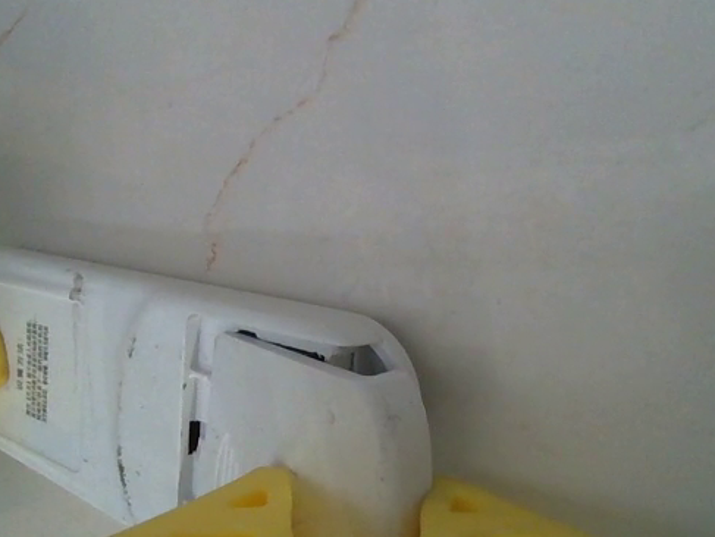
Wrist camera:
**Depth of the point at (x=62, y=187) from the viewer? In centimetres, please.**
15.9 cm from the camera.

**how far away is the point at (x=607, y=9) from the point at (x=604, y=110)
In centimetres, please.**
About 1.4 cm apart.

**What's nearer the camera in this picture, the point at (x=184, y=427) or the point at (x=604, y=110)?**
The point at (x=604, y=110) is nearer.

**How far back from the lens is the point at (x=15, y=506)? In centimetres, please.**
17.6 cm or so.

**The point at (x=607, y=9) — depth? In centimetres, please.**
Around 8.3 cm.

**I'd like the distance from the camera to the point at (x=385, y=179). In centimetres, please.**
It's roughly 10.3 cm from the lens.

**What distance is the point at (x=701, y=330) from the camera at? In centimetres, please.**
Depth: 7.6 cm.

